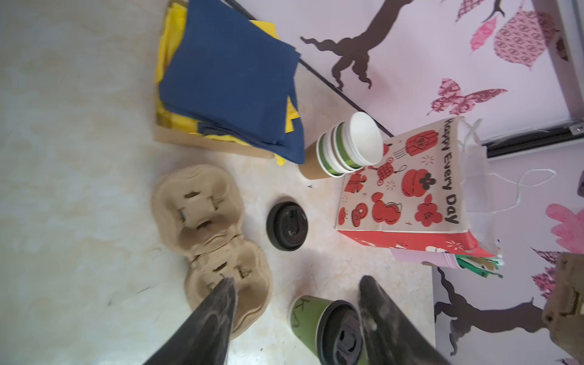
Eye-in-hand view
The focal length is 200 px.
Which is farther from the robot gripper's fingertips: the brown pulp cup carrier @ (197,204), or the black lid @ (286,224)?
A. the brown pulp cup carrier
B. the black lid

B. the black lid

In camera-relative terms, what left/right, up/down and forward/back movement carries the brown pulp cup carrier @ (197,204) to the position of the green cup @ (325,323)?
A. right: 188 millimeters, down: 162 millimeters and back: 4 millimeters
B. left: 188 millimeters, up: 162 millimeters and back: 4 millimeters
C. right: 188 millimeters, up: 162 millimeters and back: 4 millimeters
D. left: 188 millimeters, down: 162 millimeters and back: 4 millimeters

A. right: 188 millimeters, down: 162 millimeters and back: 4 millimeters

